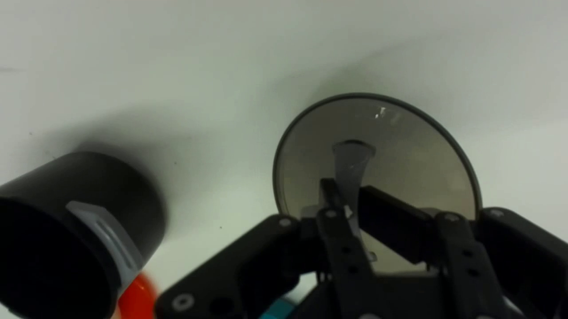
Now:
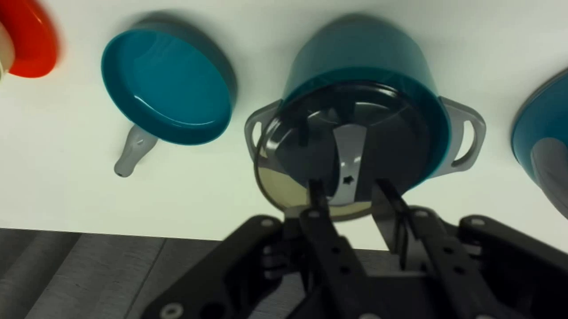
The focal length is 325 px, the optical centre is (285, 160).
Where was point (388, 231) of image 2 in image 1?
on the gripper
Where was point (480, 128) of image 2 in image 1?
out of view
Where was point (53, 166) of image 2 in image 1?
out of view
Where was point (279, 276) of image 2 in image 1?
on the gripper
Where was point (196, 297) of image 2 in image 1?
on the gripper
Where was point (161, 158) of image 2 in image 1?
out of view
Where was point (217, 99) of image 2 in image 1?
out of view
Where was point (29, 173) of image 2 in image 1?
out of view
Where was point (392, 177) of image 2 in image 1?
moved
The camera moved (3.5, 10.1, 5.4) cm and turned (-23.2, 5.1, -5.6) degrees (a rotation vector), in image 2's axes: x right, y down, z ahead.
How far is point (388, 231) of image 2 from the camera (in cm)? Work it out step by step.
In image 1: it moves with the camera, so can't triangulate
Estimated depth ≈ 14.4 cm
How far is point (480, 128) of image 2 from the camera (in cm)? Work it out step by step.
In image 1: out of view, so can't triangulate
Estimated depth ≈ 18.7 cm
